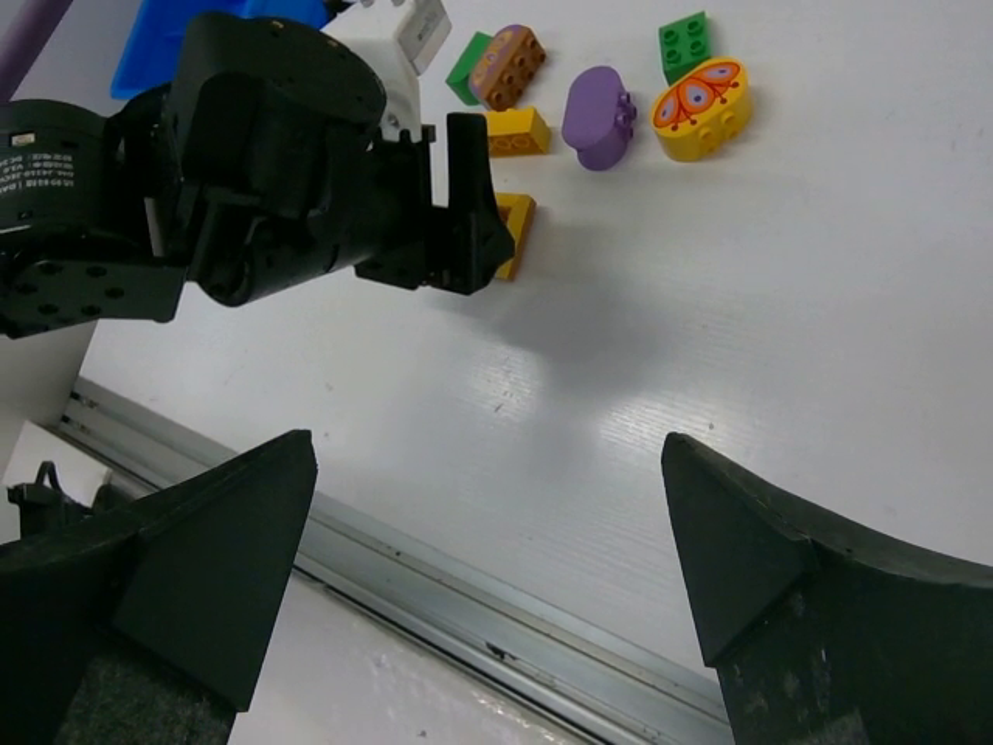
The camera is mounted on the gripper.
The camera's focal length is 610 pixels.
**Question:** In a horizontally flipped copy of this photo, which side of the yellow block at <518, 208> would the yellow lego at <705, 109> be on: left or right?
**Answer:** left

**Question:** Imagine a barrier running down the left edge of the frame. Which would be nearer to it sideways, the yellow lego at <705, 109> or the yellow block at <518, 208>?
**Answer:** the yellow block

